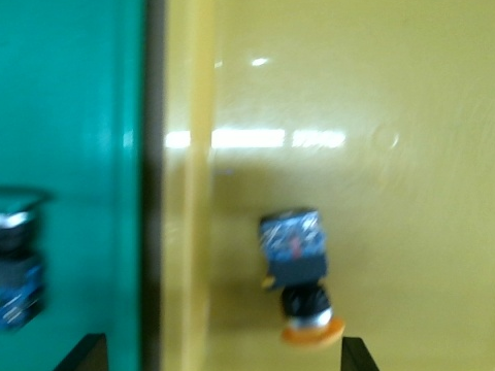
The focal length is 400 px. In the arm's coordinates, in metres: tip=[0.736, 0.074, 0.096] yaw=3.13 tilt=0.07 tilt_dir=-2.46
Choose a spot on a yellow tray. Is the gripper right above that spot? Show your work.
Yellow tray: pixel (394, 92)
Going straight down, the gripper lands at: (228, 285)
Gap right in the image: about 0.105 m
Gap up in the image: about 0.121 m
Image right, in the arm's axes = (cos(yaw), sin(yaw)) = (cos(3.13), sin(3.13)) = (-1.000, 0.012)
Image up, in the arm's axes = (-sin(yaw), cos(yaw)) = (-0.012, -1.000)
Move = gap right * image right + gap up * image up = 0.105 * (-1.000, 0.012) + 0.121 * (-0.012, -1.000) = (-0.106, -0.120) m
New position = tip + move = (0.736, 0.074) + (-0.106, -0.120) = (0.630, -0.046) m
Length of the move = sqrt((-0.106)^2 + (-0.120)^2) = 0.160 m
Lined up (within 0.02 m)? 0.160 >= 0.02, so no
